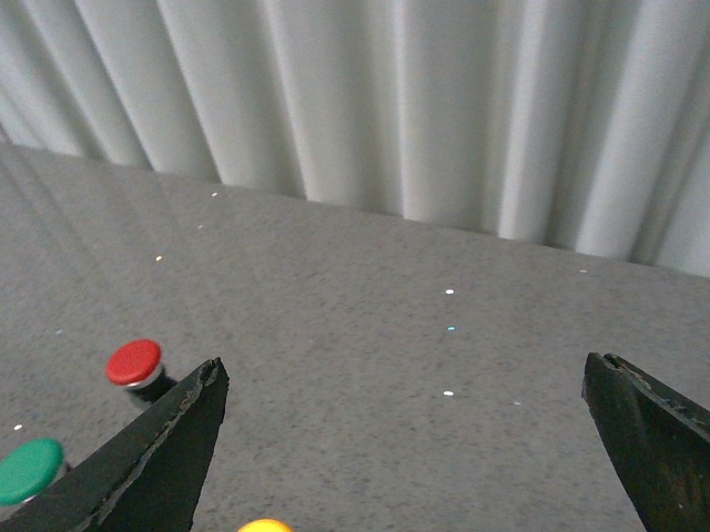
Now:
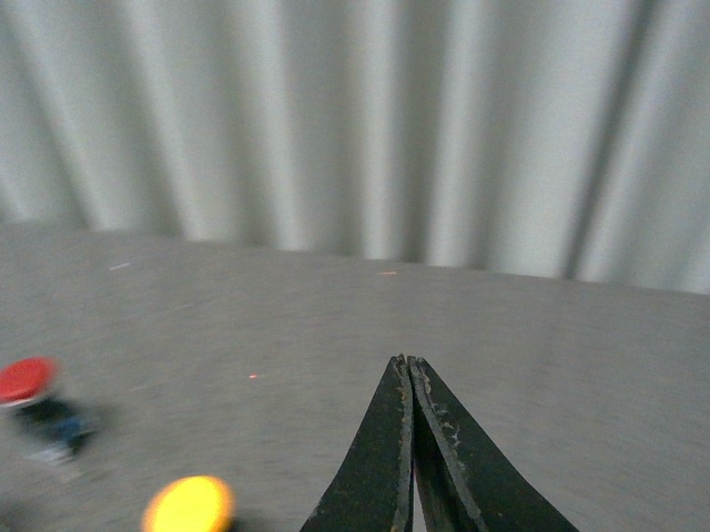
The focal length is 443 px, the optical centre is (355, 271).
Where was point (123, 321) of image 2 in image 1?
[237, 289]
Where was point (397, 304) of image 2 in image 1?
[532, 301]
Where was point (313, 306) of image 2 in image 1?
[431, 293]
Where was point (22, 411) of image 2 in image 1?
[134, 390]
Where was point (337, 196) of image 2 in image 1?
[471, 162]
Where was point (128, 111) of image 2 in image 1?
[250, 63]
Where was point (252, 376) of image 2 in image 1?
[356, 371]
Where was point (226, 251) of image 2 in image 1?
[344, 216]
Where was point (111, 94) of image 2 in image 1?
[234, 45]
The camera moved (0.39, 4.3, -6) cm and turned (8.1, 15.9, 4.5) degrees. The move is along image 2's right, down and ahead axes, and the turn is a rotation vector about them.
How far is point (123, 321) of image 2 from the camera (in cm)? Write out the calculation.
Match in image 1: (237, 289)
Lens distortion: small
Without the rotation = (237, 289) rotated by (-8.1, -15.9, -4.5) degrees = (92, 375)
Shift in y = 375 - 321 = 54 px
Pixels from centre = 375 - 271 = 104 px
Depth = (focal length · move down - pixels from centre · move ahead) / shift = (443 · 4.3 - 104 · (-6)) / 54 = (1904.9 - (-624)) / 54 = 2528.9 / 54 = 46.8 cm
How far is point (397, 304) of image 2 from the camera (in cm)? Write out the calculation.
Match in image 1: (532, 301)
Lens distortion: small
Without the rotation = (532, 301) rotated by (-8.1, -15.9, -4.5) degrees = (406, 352)
Shift in y = 352 - 304 = 48 px
Pixels from centre = 352 - 271 = 81 px
Depth = (focal length · move down - pixels from centre · move ahead) / shift = (443 · 4.3 - 81 · (-6)) / 48 = (1904.9 - (-486)) / 48 = 2390.9 / 48 = 49.8 cm
